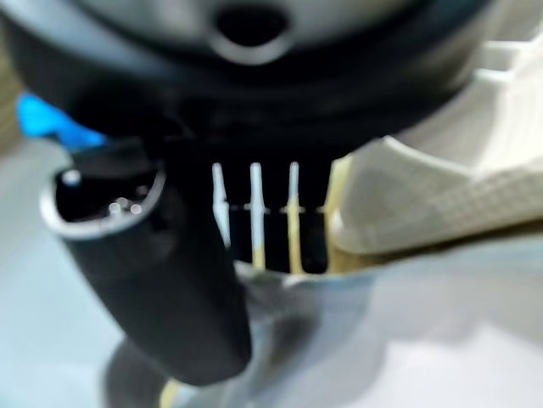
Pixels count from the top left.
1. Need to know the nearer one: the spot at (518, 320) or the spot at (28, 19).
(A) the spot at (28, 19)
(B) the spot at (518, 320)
(A) the spot at (28, 19)
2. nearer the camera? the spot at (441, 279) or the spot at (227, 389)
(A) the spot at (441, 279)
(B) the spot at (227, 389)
(A) the spot at (441, 279)
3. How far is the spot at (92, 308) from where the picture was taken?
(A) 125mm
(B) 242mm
(B) 242mm
